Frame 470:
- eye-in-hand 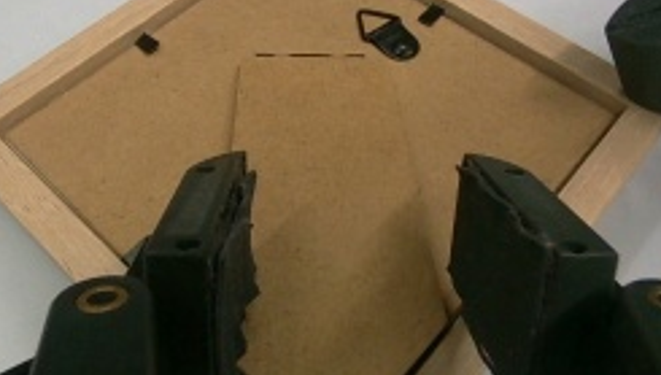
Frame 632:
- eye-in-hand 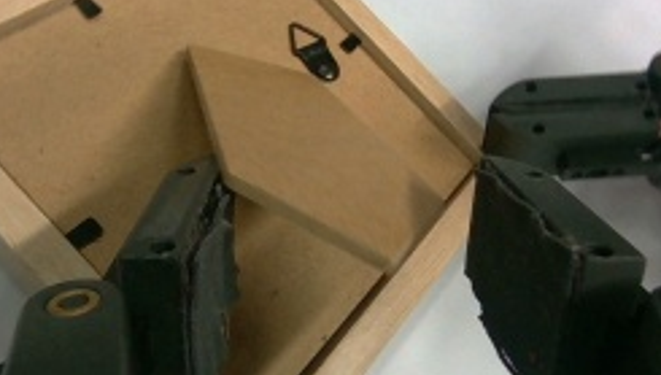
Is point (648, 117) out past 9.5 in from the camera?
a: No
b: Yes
a: No
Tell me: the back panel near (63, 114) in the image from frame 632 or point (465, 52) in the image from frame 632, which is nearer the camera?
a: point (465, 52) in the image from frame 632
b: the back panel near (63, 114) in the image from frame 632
b: the back panel near (63, 114) in the image from frame 632
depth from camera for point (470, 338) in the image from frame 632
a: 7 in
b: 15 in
a: 7 in
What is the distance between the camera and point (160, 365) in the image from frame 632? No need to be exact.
3 in
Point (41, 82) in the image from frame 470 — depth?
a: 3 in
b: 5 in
b: 5 in
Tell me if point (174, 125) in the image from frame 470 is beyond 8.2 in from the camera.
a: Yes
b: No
b: No
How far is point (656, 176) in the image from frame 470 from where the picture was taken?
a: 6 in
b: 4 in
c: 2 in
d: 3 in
a: 6 in
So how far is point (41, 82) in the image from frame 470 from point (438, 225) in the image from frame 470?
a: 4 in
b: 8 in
a: 4 in
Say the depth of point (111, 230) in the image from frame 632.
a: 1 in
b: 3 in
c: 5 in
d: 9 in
c: 5 in
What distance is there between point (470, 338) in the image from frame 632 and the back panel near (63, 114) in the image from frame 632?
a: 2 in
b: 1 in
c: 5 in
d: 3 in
c: 5 in
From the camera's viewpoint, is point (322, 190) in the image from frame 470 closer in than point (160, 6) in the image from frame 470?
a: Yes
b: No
a: Yes
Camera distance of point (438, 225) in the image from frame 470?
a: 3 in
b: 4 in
b: 4 in
